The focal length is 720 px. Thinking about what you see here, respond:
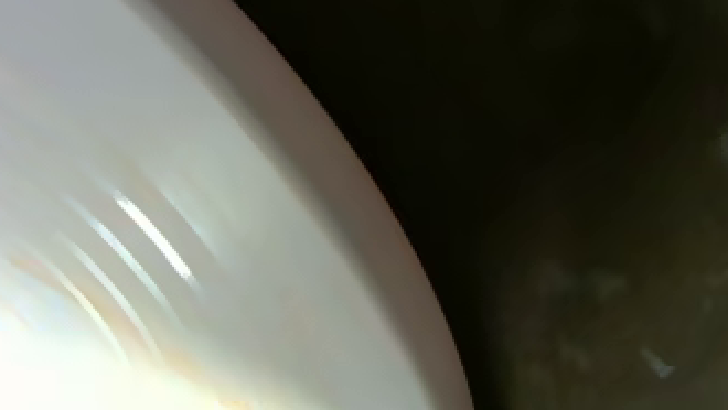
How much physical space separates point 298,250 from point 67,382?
0.057 m

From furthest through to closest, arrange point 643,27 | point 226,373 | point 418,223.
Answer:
1. point 226,373
2. point 418,223
3. point 643,27

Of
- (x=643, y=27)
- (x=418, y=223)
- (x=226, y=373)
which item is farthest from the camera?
(x=226, y=373)

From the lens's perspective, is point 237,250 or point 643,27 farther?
point 237,250

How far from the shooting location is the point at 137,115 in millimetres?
86

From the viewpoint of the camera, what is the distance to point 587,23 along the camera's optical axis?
0.062 metres

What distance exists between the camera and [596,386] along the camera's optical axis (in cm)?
8.3

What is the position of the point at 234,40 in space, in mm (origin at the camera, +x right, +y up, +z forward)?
(-13, 17, 77)

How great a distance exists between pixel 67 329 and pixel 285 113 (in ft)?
0.191

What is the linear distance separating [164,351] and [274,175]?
0.039 metres

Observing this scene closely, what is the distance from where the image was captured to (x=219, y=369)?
0.342ft

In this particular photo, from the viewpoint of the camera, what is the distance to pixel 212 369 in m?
0.105

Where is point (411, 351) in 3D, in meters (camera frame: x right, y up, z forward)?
(0.006, -0.018, 0.087)

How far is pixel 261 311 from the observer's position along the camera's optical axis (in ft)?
0.311

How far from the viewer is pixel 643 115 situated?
0.211 ft

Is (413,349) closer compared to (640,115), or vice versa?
(640,115)

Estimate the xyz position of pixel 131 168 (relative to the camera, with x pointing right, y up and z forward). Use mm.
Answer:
(-27, 4, 91)

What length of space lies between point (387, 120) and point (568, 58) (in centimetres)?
2.0

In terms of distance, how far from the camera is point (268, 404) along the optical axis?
0.341 feet

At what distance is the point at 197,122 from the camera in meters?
0.084

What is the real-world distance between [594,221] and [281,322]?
1.70 inches
